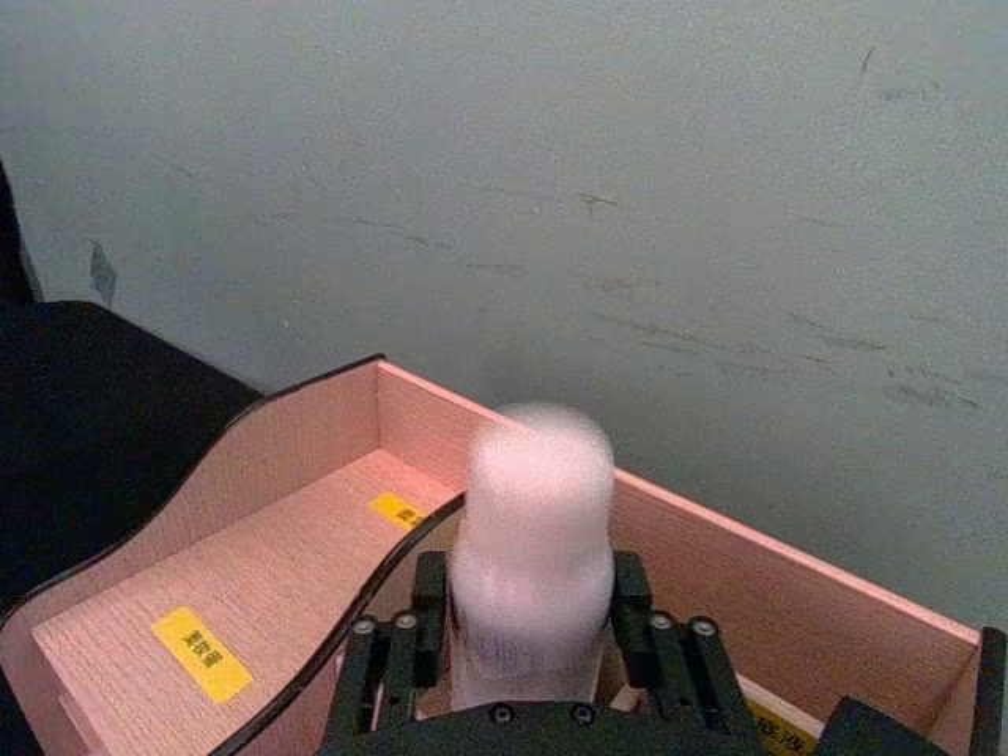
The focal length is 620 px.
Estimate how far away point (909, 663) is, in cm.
19.3
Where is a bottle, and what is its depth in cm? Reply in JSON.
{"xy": [533, 552], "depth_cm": 13.2}
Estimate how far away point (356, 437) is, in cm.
33.3
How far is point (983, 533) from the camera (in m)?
0.257
